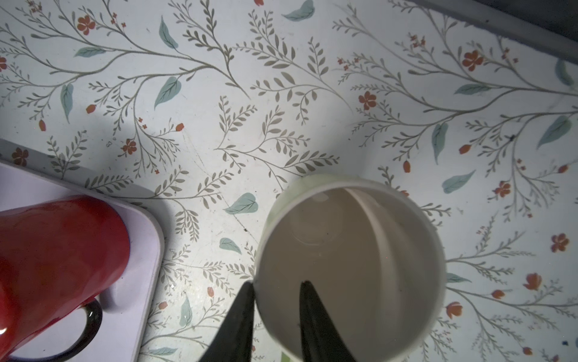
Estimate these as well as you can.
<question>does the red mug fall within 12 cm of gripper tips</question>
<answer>no</answer>
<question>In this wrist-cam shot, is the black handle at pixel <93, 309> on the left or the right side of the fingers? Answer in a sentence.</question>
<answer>The lateral correction needed for the black handle at pixel <93, 309> is to the left.</answer>
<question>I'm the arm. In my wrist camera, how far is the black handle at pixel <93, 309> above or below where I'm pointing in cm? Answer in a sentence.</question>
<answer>Measured in the wrist cam image, the black handle at pixel <93, 309>'s vertical distance from the end effector's aim line is 10.0 cm down.</answer>
